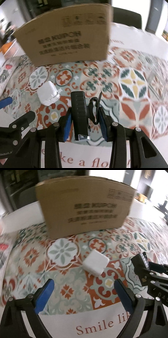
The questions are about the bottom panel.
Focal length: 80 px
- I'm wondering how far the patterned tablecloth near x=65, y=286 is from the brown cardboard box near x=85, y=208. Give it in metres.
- ~0.169 meters
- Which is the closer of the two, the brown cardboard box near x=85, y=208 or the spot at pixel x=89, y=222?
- The brown cardboard box near x=85, y=208
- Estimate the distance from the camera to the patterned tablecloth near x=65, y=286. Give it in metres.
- ~0.155 meters
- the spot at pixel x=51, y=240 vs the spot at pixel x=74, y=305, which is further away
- The spot at pixel x=51, y=240
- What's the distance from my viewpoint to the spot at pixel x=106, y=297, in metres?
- ~0.146 meters
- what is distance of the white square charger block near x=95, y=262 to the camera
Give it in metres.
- ~0.154 meters
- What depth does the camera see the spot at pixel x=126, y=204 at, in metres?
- ~0.156 meters
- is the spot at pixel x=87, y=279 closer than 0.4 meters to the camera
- Yes
